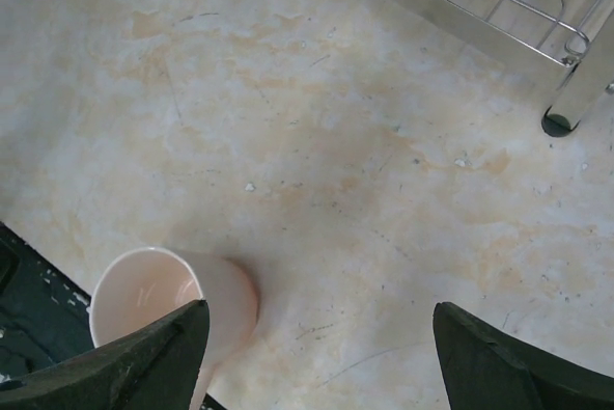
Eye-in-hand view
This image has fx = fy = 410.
Prompt: With the rack at (573, 44) as reference, answer right or left: where is the pale pink mug at (146, 282) in the image?
Response: left

Prompt: If the robot picked up the pale pink mug at (146, 282), which way would it have to carry it in the image to reach the rack at (573, 44), down or up?
Response: up

